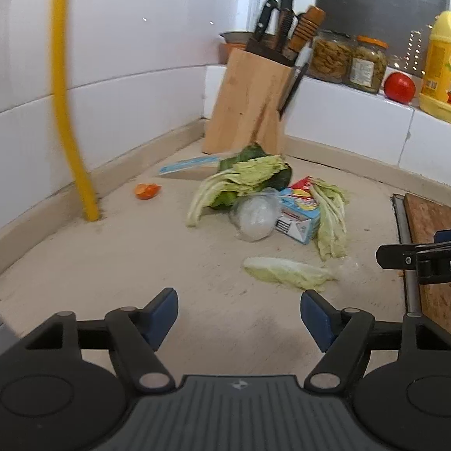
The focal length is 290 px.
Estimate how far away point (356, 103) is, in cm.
50.0
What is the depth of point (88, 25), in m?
0.265
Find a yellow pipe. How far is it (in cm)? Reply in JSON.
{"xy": [61, 103], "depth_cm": 27.1}
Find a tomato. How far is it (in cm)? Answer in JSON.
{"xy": [398, 87], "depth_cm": 46.7}
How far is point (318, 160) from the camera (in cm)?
57.2
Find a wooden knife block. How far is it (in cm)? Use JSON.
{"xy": [249, 100], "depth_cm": 47.2}
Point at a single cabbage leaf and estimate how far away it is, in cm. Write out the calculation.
Position in the image: (287, 272)
Edges: (243, 263), (327, 281)
Apparent span = sqrt((327 - 243)**2 + (281 - 263)**2) = 86 px
True span ~ 9.3 cm
Distance = focal length * true span / apparent span = 290 * 9.3 / 86 = 31.4 cm
